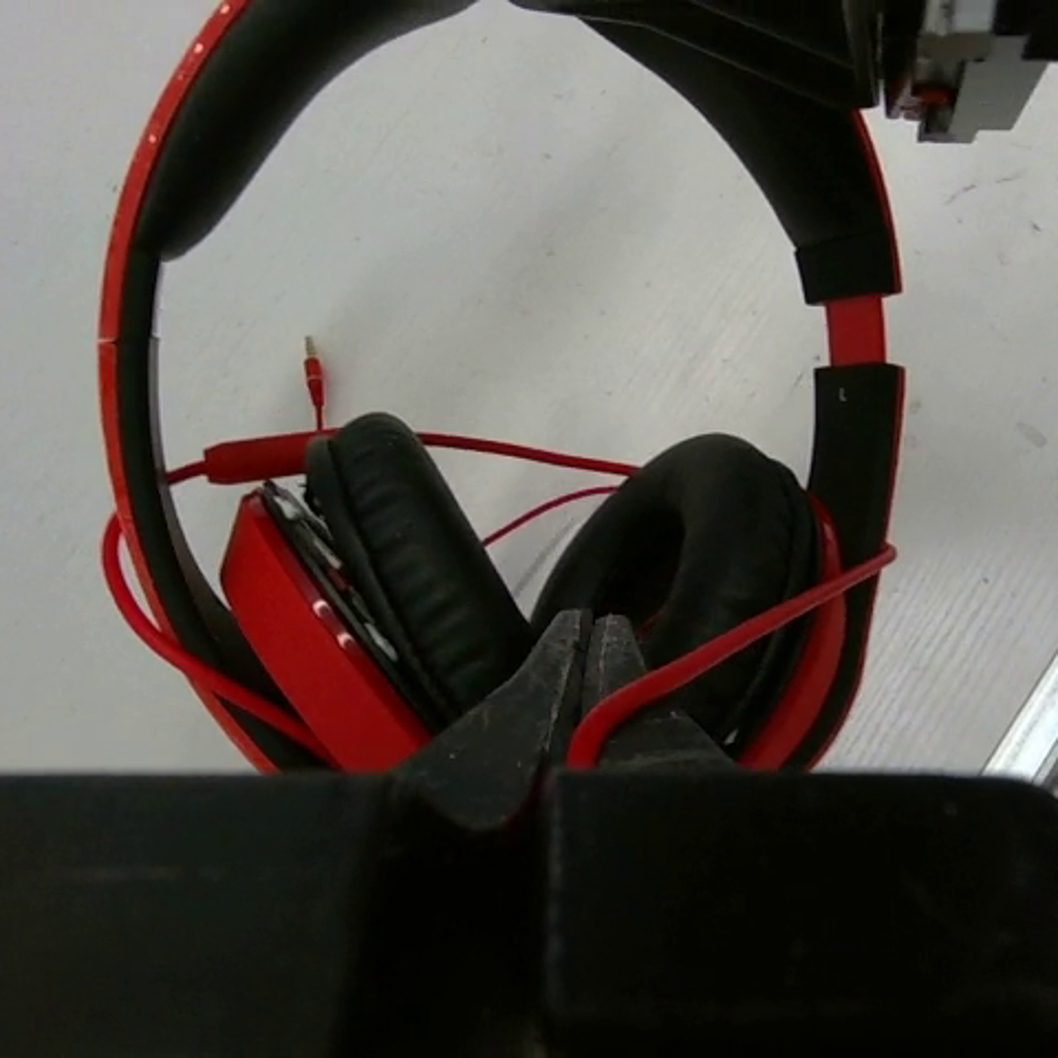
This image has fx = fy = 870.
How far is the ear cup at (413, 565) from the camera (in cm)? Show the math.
Actual size ≈ 2.6 cm
Opposite edges: (360, 592), (474, 535)
Apparent size = √((474 - 360)² + (592 - 535)²) = 127 px
Distance = focal length × actual size / apparent size = 870 × 2.6 / 127 = 17.8 cm
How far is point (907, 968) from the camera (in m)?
0.030
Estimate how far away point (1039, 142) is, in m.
0.392
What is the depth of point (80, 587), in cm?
39.6
